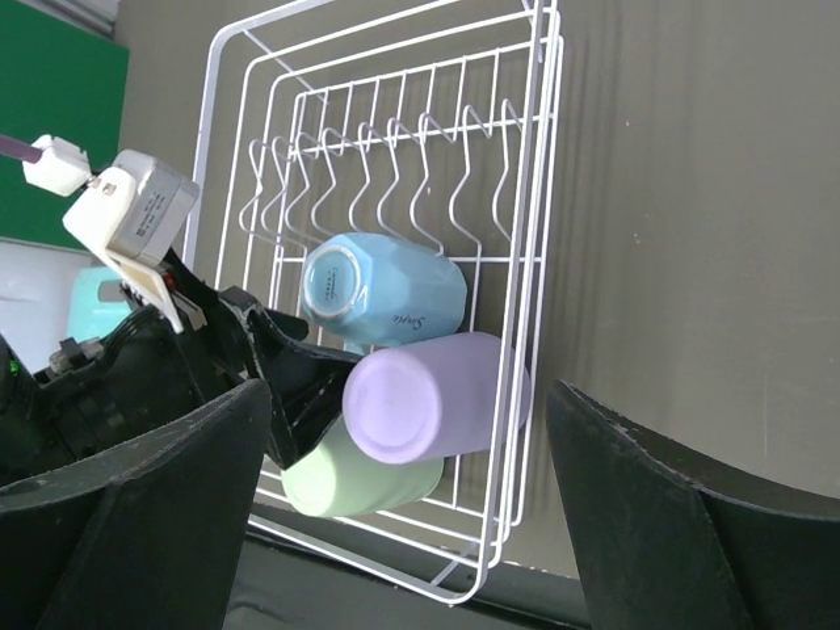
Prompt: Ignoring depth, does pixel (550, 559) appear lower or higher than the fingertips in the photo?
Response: Lower

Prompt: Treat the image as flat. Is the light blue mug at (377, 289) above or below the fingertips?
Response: Above

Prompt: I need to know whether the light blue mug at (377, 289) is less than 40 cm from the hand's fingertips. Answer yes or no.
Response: Yes

